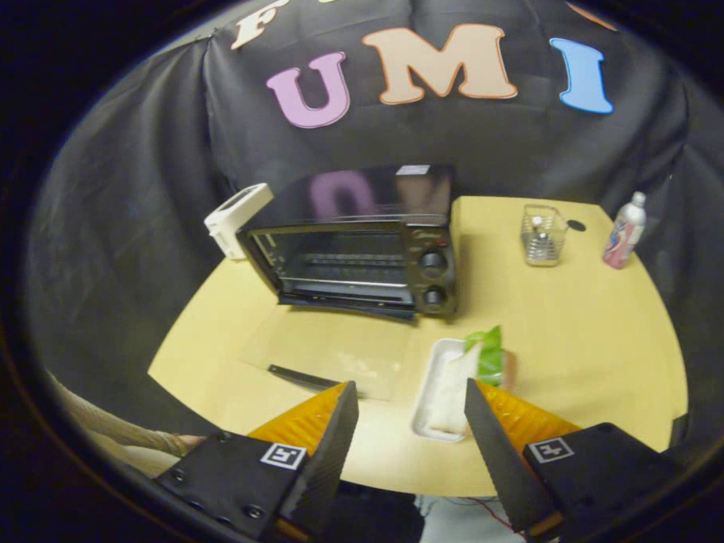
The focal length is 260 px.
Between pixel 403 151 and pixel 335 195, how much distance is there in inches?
16.01

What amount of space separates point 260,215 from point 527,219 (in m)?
0.48

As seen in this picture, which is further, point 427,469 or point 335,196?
point 335,196

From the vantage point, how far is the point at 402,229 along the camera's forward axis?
28.6 centimetres

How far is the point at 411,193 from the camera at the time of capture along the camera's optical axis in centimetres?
34.3

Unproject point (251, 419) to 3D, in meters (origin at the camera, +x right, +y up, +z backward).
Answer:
(-0.198, -0.268, -0.333)

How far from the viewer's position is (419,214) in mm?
292

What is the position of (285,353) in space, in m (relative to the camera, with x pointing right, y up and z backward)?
(-0.138, -0.158, -0.421)

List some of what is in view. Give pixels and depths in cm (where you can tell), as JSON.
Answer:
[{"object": "small bottle", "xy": [626, 231], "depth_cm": 29.4}, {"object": "white tray", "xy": [434, 402], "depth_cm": 28.6}, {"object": "yellow table", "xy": [583, 330], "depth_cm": 29.4}, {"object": "clear holder", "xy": [542, 235]}, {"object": "black toaster oven", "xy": [368, 243], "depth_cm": 49.1}]

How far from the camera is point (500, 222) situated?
0.56 meters

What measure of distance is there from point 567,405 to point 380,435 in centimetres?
26.3

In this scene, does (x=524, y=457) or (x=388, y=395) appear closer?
(x=524, y=457)

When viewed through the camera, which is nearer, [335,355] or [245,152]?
[335,355]

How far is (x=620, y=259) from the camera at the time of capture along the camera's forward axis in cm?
33.6

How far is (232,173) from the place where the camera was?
921 mm

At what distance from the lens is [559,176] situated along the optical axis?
1.730ft

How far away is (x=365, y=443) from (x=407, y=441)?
0.06 meters

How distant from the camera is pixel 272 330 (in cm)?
46.9
